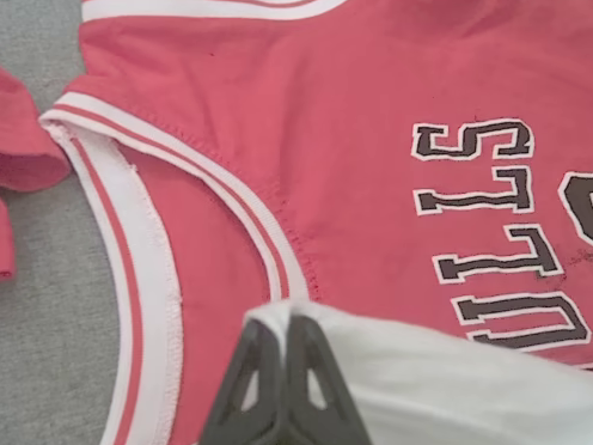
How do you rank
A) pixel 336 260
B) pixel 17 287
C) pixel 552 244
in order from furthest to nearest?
pixel 552 244 → pixel 336 260 → pixel 17 287

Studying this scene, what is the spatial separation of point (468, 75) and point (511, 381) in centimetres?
20.9

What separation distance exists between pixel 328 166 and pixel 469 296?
7.9 centimetres

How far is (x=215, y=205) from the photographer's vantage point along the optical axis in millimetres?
227

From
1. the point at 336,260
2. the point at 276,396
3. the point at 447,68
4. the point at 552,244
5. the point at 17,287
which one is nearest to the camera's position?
the point at 276,396

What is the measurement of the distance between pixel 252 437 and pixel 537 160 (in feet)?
0.817

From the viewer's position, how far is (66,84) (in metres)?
0.248

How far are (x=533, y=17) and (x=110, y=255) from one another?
0.873 feet

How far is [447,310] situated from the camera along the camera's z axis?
0.751 feet

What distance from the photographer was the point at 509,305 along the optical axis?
0.237 meters

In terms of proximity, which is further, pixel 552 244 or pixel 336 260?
pixel 552 244

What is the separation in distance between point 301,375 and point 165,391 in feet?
0.363

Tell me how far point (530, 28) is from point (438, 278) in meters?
0.177

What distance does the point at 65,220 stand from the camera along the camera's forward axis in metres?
0.211

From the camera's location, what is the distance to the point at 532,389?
0.132 meters

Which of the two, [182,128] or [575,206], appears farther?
[575,206]

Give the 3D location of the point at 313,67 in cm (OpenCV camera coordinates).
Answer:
(0.8, -7.1, 27.9)

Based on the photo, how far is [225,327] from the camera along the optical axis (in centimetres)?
20.0

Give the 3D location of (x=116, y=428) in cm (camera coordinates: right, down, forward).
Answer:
(-5.6, 6.4, 17.5)

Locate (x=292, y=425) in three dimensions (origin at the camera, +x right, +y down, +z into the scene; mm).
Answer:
(-1, 28, 78)

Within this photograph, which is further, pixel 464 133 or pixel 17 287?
pixel 464 133

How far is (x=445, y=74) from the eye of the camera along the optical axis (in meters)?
0.301

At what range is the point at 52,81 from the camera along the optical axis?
0.246 metres
